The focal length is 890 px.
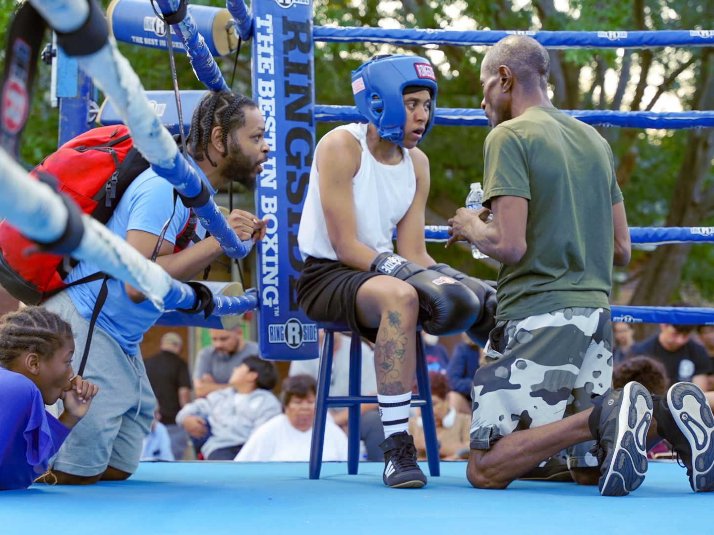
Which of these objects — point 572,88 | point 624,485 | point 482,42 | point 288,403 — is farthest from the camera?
point 572,88

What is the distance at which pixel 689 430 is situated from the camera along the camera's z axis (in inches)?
99.7

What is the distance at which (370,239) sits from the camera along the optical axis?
10.3 ft

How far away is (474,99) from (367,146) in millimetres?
6848

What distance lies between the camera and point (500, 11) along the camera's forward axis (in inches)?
370

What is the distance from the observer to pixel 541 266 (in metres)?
2.78

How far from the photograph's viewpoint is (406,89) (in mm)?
3075

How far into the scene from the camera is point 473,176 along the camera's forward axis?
9.99m

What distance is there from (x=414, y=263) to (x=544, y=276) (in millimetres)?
480

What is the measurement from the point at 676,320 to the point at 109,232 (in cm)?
294

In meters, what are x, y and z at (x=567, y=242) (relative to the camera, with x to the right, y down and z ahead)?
(0.65, -0.08, 2.78)

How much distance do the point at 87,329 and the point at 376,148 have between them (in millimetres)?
1185

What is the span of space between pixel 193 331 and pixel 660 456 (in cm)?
1067

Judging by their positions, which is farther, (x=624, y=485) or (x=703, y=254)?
(x=703, y=254)

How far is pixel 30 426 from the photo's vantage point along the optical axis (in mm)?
2581

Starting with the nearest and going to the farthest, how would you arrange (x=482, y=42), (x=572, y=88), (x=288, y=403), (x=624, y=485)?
(x=624, y=485)
(x=482, y=42)
(x=288, y=403)
(x=572, y=88)

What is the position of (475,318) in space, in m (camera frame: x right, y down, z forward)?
(0.40, 0.17, 2.98)

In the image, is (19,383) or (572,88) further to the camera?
(572,88)

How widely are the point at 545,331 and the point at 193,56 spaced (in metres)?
1.48

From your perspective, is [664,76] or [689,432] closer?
[689,432]

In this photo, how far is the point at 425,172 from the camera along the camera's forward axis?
3.40 meters

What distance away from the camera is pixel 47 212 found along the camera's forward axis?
994mm

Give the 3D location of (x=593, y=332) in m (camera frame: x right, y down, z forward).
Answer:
(0.73, 0.20, 2.78)
